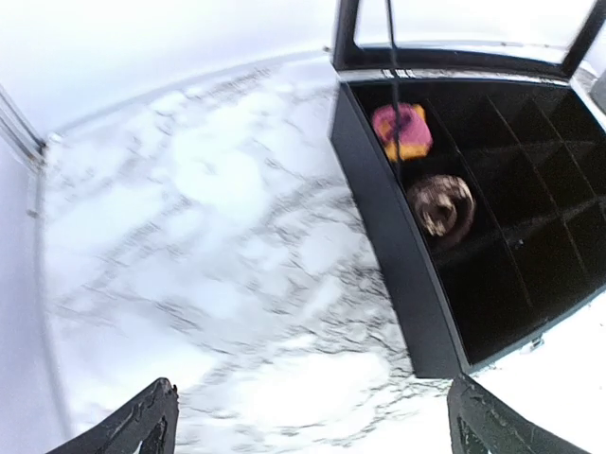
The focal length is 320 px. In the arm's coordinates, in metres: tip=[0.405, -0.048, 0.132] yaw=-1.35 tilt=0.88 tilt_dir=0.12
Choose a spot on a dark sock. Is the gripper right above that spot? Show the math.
Dark sock: pixel (441, 203)
Spot straight below the gripper: (292, 385)
Gap right in the picture ≈ 0.092 m
Gap up in the picture ≈ 0.108 m
Picture right, in the arm's axes = (cos(yaw), sin(yaw)) = (cos(-1.35), sin(-1.35)) = (0.219, -0.976)
Picture up, in the arm's axes = (-sin(yaw), cos(yaw)) = (0.976, 0.219)
Move = gap right * picture right + gap up * picture up = 0.092 * (0.219, -0.976) + 0.108 * (0.976, 0.219) = (0.126, -0.066) m
New position = tip + move = (0.405, -0.048) + (0.126, -0.066) = (0.531, -0.114) m
Distance to move = sqrt(0.126^2 + (-0.066)^2) = 0.142 m
Lined up (within 0.02 m)? 0.142 >= 0.02, so no
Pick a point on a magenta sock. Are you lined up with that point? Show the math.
Magenta sock: pixel (402, 130)
Spot straight below the gripper: (292, 385)
Gap right in the picture ≈ 0.078 m
Gap up in the picture ≈ 0.173 m
Picture right, in the arm's axes = (cos(yaw), sin(yaw)) = (cos(-1.35), sin(-1.35)) = (0.219, -0.976)
Picture up, in the arm's axes = (-sin(yaw), cos(yaw)) = (0.976, 0.219)
Move = gap right * picture right + gap up * picture up = 0.078 * (0.219, -0.976) + 0.173 * (0.976, 0.219) = (0.186, -0.038) m
New position = tip + move = (0.405, -0.048) + (0.186, -0.038) = (0.591, -0.086) m
Distance to move = sqrt(0.186^2 + (-0.038)^2) = 0.190 m
Lined up (within 0.02 m)? 0.190 >= 0.02, so no
